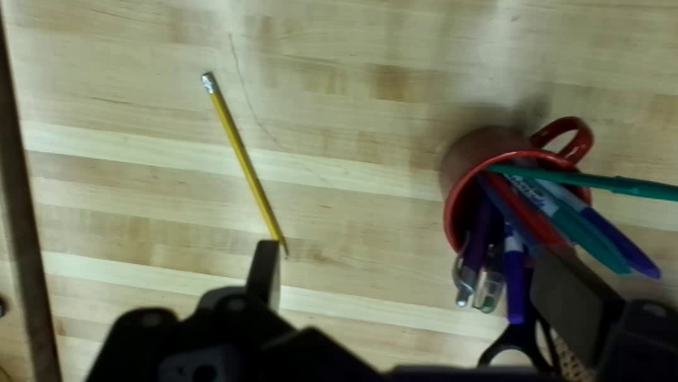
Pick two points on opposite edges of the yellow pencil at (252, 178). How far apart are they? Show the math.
Actual span: about 17.3 cm
Endpoints: (205, 73), (287, 256)
Span in pixels = sqrt((287 - 205)^2 + (256 - 73)^2) = 201 px
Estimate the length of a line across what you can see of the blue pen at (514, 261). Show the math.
Actual span: about 6.0 cm
Endpoints: (512, 227), (519, 323)
Span in pixels = sqrt((519 - 512)^2 + (323 - 227)^2) = 96 px
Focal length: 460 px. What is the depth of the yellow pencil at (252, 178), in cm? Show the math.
Distance from the camera = focal length * actual span / span in pixels = 460 * 17.3 / 201 = 39.6 cm
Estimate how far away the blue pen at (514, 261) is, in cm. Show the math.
Distance from the camera = focal length * actual span / span in pixels = 460 * 6.0 / 96 = 28.8 cm
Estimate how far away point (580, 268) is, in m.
0.138
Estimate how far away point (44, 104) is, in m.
0.400
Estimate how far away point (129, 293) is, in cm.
47.2
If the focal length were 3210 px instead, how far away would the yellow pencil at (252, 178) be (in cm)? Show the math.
Distance from the camera = focal length * actual span / span in pixels = 3210 * 17.3 / 201 = 276.3 cm
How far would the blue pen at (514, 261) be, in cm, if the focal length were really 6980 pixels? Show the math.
Distance from the camera = focal length * actual span / span in pixels = 6980 * 6.0 / 96 = 436.2 cm
